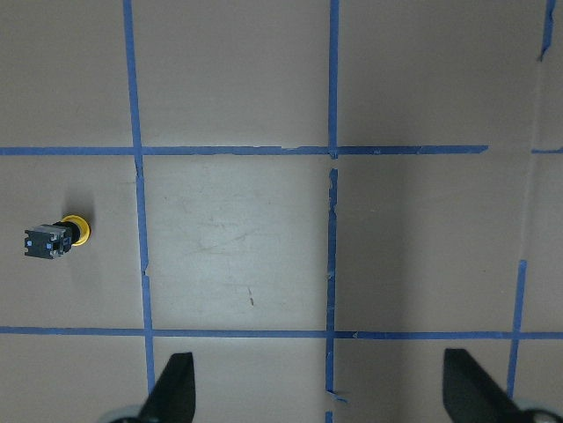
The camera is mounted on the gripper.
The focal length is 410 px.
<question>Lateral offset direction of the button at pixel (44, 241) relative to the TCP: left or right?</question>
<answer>left</answer>
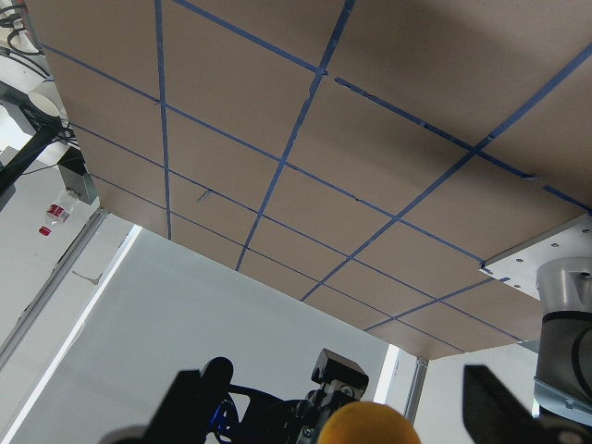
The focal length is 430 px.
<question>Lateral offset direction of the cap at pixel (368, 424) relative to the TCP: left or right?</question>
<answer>right</answer>
